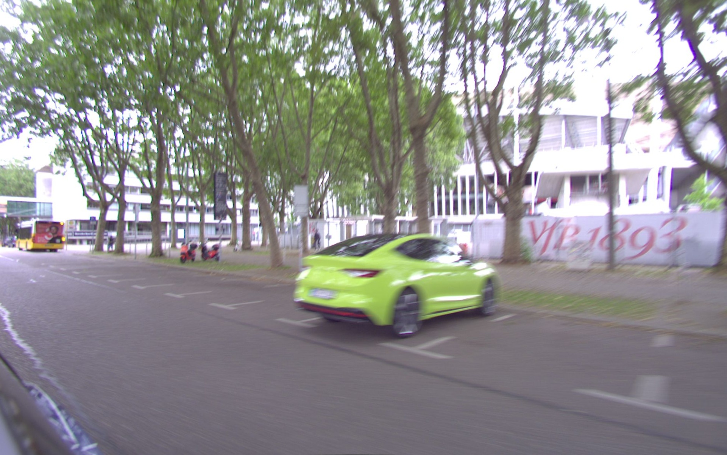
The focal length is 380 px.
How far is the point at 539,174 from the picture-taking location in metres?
58.9

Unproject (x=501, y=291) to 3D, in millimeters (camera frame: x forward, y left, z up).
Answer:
(8004, -3043, -1348)

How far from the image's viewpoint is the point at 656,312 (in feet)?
26.0

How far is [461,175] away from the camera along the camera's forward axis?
235 ft

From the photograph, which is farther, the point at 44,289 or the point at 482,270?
the point at 44,289

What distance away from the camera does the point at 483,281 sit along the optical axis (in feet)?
24.1

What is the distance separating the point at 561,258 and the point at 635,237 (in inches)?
139

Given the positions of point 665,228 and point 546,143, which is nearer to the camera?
point 665,228

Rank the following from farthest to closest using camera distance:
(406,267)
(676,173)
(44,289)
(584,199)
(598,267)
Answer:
(676,173)
(584,199)
(598,267)
(44,289)
(406,267)

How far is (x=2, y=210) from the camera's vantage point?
6559 centimetres

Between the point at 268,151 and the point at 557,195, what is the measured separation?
51794 millimetres

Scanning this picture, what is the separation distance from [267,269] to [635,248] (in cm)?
1789

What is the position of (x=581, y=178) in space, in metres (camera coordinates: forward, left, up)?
(60.51, -35.85, 7.52)

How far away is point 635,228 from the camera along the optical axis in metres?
18.8

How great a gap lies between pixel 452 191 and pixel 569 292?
170ft

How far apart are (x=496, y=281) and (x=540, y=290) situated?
13.0ft

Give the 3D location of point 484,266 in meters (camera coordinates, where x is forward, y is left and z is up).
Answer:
(7.60, -2.56, -0.79)

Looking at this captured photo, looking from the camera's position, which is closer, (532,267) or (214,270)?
(532,267)

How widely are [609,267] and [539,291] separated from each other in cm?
762

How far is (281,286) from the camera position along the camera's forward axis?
41.8ft

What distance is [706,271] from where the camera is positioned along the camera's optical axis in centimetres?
1398

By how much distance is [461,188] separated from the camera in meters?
75.4

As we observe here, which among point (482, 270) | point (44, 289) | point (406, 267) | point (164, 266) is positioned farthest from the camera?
point (164, 266)
